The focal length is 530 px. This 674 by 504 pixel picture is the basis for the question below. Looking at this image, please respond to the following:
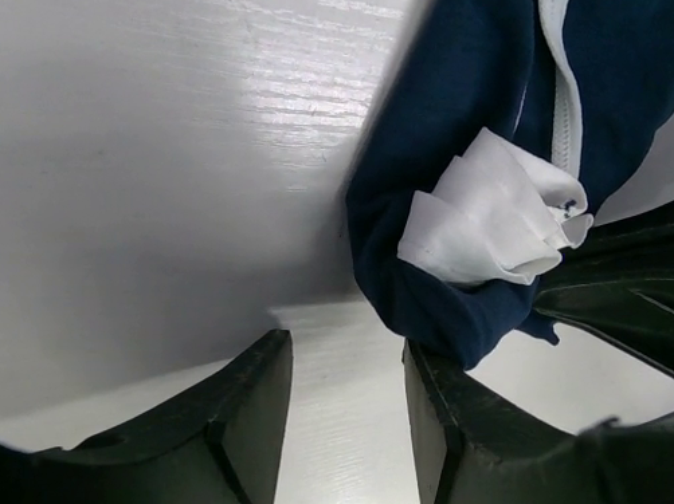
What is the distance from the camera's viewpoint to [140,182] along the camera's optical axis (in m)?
0.11

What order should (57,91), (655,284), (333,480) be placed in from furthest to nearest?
(333,480) → (655,284) → (57,91)

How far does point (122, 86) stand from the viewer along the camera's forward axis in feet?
0.31

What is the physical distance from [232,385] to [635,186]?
163mm

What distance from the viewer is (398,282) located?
13.2 cm

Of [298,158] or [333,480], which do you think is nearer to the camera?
[298,158]

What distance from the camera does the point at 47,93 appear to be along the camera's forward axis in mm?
91

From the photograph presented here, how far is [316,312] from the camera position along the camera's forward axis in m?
0.15

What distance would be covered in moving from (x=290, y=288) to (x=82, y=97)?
2.65 inches

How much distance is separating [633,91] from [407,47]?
81 mm

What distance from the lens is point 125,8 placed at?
3.50 inches

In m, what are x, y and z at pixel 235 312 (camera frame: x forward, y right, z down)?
(0.137, -0.026, 0.016)

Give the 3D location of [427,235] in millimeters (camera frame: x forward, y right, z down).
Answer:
(127, 22, -4)

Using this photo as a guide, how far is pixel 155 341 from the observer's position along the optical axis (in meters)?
0.13

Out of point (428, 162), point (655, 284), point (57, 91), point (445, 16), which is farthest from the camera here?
point (655, 284)

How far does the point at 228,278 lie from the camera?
13.0cm

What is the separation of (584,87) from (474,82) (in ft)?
0.13

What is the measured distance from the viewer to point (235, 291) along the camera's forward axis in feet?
0.44

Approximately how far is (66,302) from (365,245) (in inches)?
2.73

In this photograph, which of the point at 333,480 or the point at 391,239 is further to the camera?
the point at 333,480

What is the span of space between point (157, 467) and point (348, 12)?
3.45 inches

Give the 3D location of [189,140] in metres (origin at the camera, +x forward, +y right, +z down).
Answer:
(0.106, -0.029, -0.022)

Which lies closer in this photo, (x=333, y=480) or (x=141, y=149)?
(x=141, y=149)
